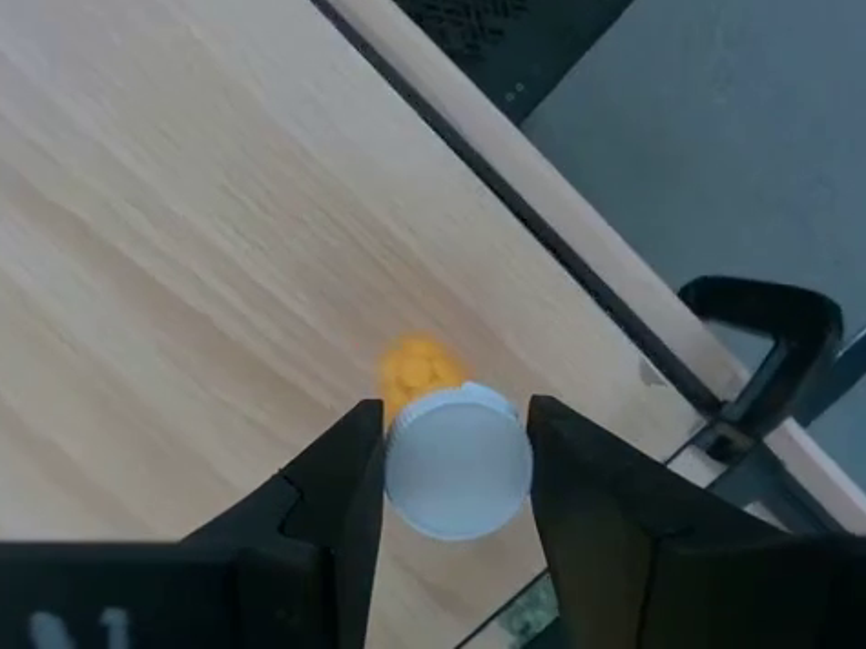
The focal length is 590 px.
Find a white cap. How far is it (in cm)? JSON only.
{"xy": [458, 460], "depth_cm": 9.8}
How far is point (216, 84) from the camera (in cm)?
16.3
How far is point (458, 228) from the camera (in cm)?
16.9
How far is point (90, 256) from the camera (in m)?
0.171
